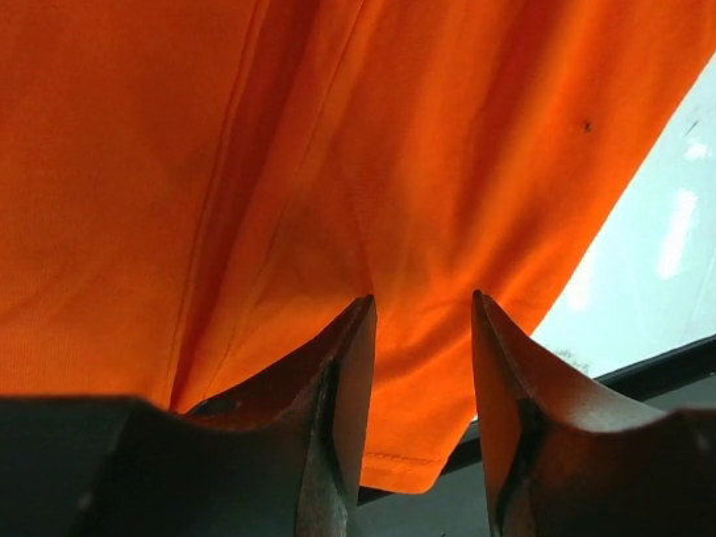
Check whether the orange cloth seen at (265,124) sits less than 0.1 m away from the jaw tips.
yes

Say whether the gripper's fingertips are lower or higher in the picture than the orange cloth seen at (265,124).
lower

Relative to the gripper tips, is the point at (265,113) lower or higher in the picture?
higher

